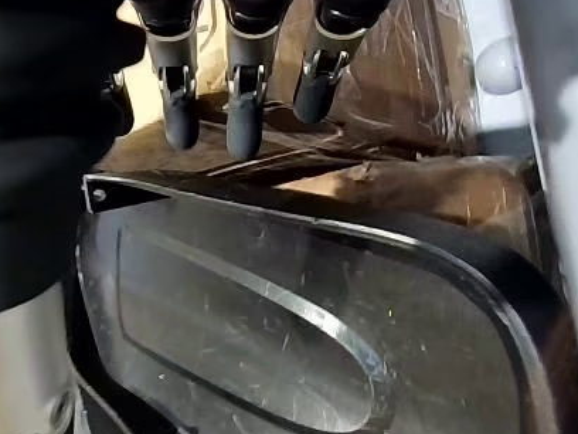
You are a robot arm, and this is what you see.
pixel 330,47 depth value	14.0cm
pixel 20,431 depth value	7.0cm
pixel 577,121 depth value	10.2cm
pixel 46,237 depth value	5.7cm
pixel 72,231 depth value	6.2cm
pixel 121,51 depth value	5.8cm
